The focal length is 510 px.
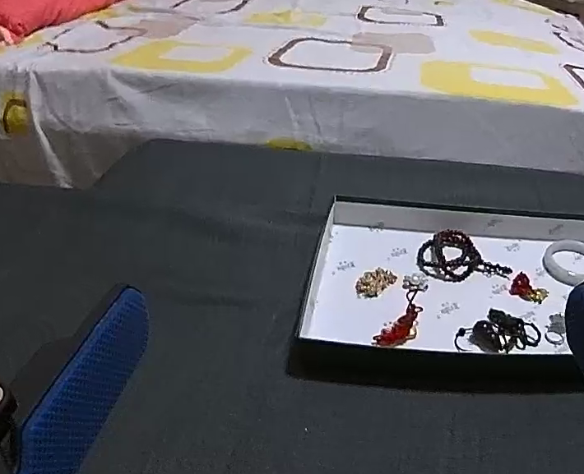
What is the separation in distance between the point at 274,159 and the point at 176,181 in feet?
0.48

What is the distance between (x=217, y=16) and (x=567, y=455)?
1216 millimetres

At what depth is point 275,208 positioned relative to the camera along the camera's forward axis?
0.59m

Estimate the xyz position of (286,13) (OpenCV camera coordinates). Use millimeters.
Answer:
(-23, -578, 1232)

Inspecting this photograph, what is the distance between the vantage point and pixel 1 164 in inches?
35.87

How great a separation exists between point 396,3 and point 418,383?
52.55 inches

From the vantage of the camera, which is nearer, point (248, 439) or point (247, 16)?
point (248, 439)

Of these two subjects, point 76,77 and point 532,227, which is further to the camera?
point 76,77

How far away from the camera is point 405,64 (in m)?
0.84

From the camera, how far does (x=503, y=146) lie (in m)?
0.69

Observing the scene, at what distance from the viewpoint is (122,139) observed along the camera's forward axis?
32.23 inches

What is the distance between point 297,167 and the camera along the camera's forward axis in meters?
0.69

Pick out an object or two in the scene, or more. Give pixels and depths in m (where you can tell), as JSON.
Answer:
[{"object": "white floor", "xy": [350, 220], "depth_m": 0.542}, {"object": "bed", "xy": [317, 76], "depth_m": 0.783}, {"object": "dark bead bracelet", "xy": [447, 255]}, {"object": "white bangle", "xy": [574, 261]}]

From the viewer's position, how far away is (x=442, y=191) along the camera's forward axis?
24.94 inches

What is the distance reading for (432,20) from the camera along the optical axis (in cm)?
119.5

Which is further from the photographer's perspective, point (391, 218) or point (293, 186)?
point (293, 186)

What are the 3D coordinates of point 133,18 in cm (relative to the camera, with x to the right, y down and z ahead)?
(-43.2, -55.1, 119.9)

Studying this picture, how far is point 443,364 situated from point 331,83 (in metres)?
0.52
